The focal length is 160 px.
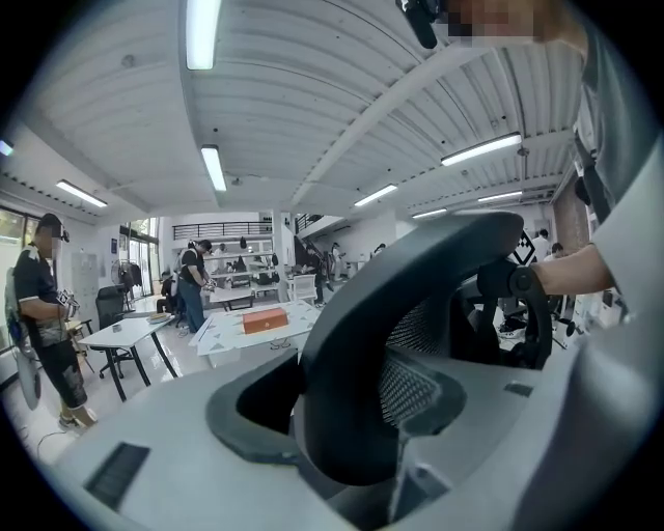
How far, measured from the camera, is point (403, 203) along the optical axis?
4637mm

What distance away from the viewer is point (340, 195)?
394.8cm

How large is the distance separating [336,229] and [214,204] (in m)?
4.106

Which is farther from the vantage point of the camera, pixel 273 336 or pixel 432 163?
pixel 432 163

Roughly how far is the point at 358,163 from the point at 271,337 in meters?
2.992

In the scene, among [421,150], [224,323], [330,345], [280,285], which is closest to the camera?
[330,345]

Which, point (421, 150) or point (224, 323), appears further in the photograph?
point (421, 150)

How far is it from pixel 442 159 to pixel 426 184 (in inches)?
67.01

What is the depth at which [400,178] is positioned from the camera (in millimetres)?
3078

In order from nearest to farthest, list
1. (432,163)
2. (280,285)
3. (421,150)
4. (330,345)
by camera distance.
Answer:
1. (330,345)
2. (421,150)
3. (432,163)
4. (280,285)

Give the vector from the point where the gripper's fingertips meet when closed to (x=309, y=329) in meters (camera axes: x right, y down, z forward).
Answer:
(-0.139, 0.287, 0.708)

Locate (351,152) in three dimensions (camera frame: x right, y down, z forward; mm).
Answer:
(290, -1884, 2221)

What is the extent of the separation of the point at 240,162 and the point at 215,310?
332.7cm

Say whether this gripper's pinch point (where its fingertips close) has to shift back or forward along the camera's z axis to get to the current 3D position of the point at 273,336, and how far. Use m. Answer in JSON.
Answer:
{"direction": "forward", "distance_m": 0.626}

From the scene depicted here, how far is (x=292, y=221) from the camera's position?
19.814 ft

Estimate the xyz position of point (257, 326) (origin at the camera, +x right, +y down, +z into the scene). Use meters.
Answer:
(-0.403, 0.314, 0.757)

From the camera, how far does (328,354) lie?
6.9 centimetres

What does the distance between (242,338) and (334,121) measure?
7.949 feet

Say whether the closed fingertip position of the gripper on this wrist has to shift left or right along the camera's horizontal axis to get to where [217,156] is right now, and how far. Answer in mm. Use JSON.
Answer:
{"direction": "left", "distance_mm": 1405}

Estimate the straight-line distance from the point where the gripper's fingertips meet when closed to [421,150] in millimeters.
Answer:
3157

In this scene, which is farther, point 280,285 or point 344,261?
point 344,261

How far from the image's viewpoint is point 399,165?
2558mm

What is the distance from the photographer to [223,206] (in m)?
3.340

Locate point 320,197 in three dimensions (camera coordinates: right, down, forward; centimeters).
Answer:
(-36.2, -188.6, 398.7)

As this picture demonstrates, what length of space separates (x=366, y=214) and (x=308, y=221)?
2135mm

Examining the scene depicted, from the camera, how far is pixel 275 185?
10.125ft

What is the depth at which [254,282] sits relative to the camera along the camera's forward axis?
4.236 m
